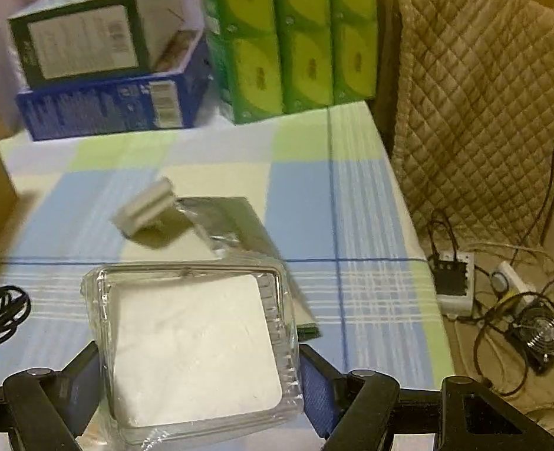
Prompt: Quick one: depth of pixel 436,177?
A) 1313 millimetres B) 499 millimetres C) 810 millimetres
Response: C)

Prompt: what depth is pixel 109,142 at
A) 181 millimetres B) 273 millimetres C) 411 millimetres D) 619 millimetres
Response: D)

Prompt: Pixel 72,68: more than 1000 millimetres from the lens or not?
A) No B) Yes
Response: A)

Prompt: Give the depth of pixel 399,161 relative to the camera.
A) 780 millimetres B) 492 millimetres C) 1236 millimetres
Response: A)

